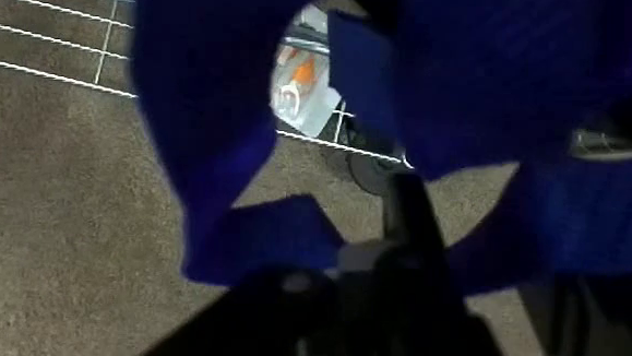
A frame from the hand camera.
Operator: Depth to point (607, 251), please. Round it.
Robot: About 5 inches
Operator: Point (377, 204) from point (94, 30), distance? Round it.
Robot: About 17 inches
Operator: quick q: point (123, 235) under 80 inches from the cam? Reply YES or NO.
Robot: YES
